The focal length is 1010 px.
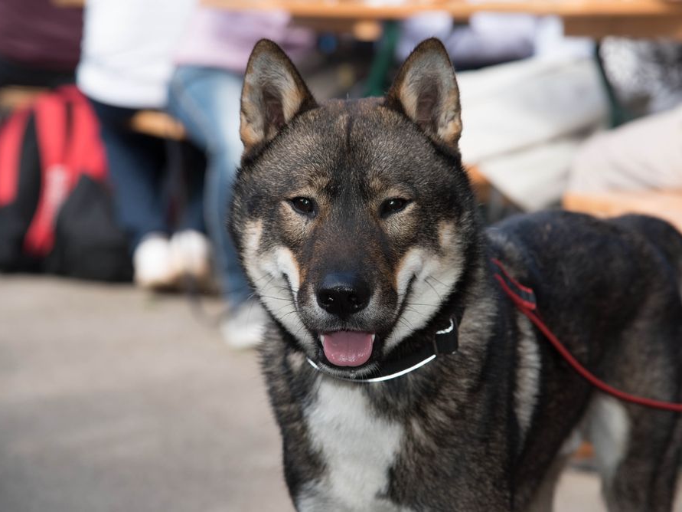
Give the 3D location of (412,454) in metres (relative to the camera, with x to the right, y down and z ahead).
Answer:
(0.16, 0.45, 2.31)

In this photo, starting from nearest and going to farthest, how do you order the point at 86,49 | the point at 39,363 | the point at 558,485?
the point at 558,485 → the point at 39,363 → the point at 86,49

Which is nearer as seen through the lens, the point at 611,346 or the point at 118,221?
the point at 611,346

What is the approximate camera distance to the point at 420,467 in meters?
2.30

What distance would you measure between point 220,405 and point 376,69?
6.36 feet

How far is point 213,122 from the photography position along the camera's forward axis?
5420 millimetres

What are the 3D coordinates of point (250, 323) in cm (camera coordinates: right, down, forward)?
(-49, 37, 548)

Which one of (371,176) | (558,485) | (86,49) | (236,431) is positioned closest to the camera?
(371,176)

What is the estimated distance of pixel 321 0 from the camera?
535 cm

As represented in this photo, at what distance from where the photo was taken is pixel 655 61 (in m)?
5.70

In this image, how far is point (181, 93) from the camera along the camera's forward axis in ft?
18.3

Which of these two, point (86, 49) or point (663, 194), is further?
point (86, 49)

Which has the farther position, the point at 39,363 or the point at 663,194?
the point at 39,363

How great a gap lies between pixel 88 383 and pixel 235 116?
1.60 metres

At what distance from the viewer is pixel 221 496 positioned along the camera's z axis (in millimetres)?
3666

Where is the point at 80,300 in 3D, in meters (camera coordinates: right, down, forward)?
(-1.61, 0.28, 6.30)

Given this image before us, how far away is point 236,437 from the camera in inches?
166

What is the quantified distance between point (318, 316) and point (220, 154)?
3290 millimetres

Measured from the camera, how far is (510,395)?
244cm

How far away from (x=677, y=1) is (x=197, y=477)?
8.84ft

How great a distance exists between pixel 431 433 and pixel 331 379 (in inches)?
10.7

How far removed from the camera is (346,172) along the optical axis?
231 centimetres

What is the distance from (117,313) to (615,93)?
3111 millimetres
